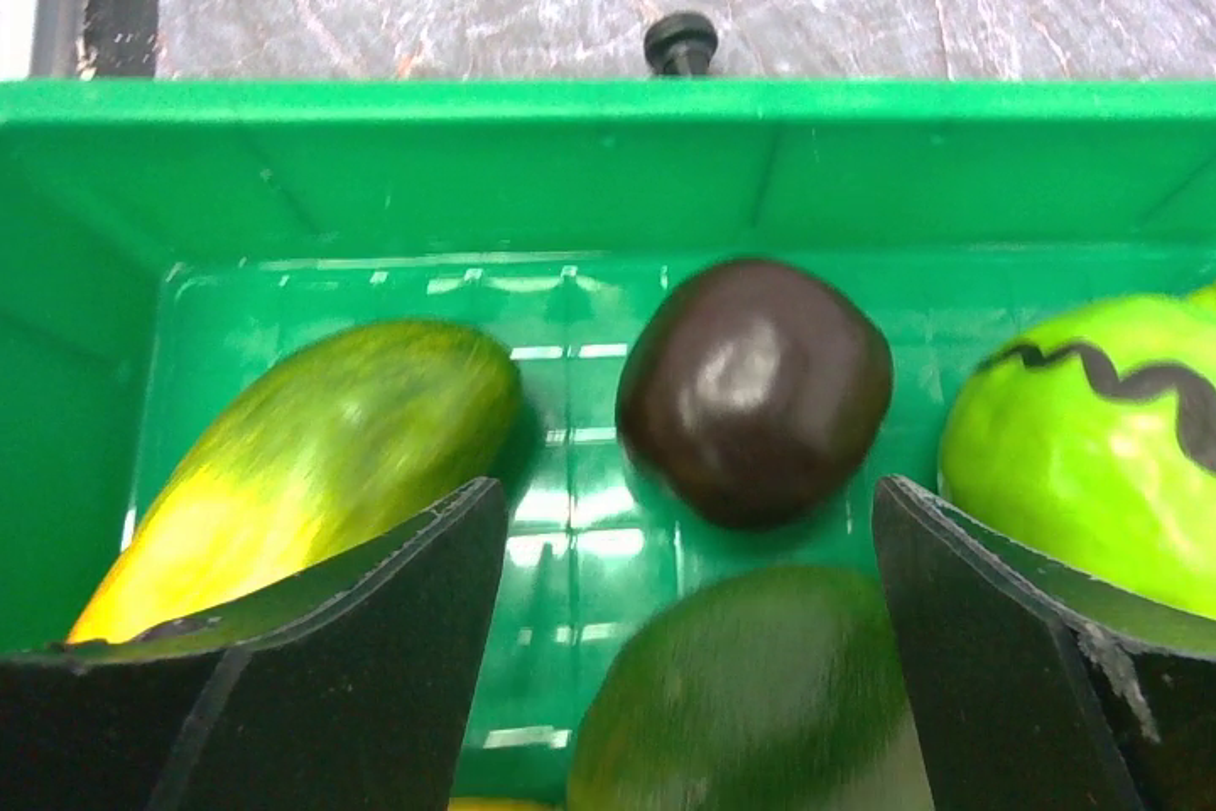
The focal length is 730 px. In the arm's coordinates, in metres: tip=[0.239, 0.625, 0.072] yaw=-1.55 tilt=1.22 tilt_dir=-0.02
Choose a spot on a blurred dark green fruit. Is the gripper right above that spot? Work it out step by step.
Blurred dark green fruit: at (743, 693)
Going straight down, the gripper lands at: (678, 515)
Offset right in the image ~ 0.010 m
Offset up in the image ~ -0.039 m
Image right, in the arm's axes = (cos(yaw), sin(yaw)) = (cos(-1.55), sin(-1.55)) = (0.021, -1.000)
Image up, in the arm's axes = (-sin(yaw), cos(yaw)) = (1.000, 0.021)
Move = offset right * image right + offset up * image up = 0.010 * (0.021, -1.000) + (-0.039) * (1.000, 0.021) = (-0.039, -0.011) m
Target = tip + move = (0.239, 0.625) + (-0.039, -0.011) = (0.200, 0.614) m
Distance to move = sqrt((-0.039)**2 + (-0.011)**2) = 0.041 m
Lined up (within 0.02 m)? 0.041 >= 0.02, so no
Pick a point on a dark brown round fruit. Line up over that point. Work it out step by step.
Dark brown round fruit: at (754, 389)
Going straight down, the gripper lands at: (678, 515)
Offset right in the image ~ 0.013 m
Offset up in the image ~ 0.022 m
Image right, in the arm's axes = (cos(yaw), sin(yaw)) = (cos(-1.55), sin(-1.55)) = (0.021, -1.000)
Image up, in the arm's axes = (-sin(yaw), cos(yaw)) = (1.000, 0.021)
Move = offset right * image right + offset up * image up = 0.013 * (0.021, -1.000) + 0.022 * (1.000, 0.021) = (0.022, -0.013) m
Target = tip + move = (0.239, 0.625) + (0.022, -0.013) = (0.261, 0.612) m
Distance to move = sqrt(0.022**2 + (-0.013)**2) = 0.026 m
Lined up before moving (within 0.02 m)? 0.026 >= 0.02, so no
